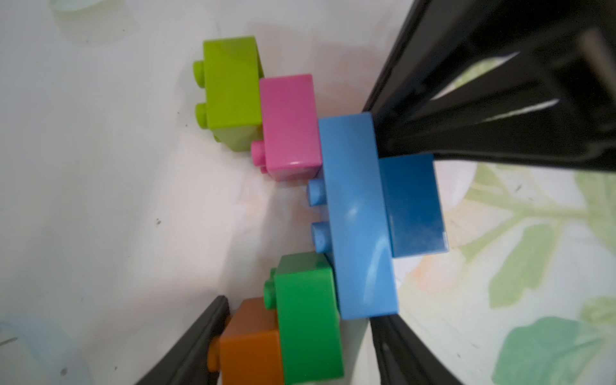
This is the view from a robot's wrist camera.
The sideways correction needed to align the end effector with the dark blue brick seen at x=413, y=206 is 3.9 cm right.
